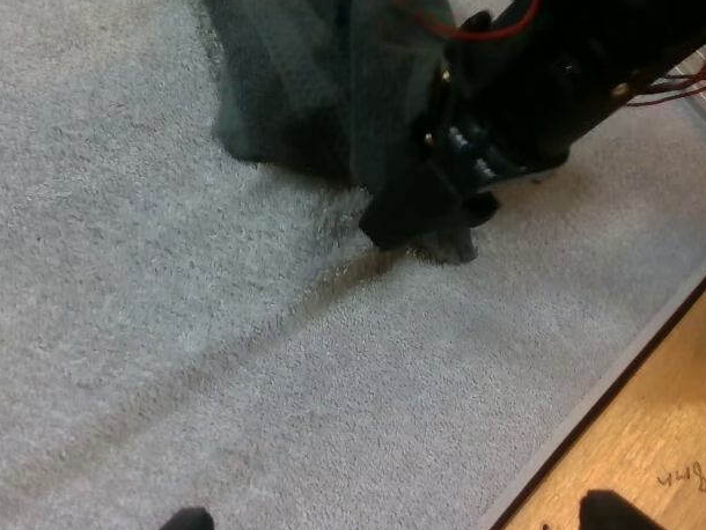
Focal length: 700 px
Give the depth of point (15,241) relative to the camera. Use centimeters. Looks like 31.2cm.
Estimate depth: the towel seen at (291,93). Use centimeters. It's about 34.2cm away.
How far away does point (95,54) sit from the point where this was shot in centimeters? Looks like 36.3cm.
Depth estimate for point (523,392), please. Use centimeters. Depth: 36.5cm.
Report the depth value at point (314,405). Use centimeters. It's about 32.5cm away.
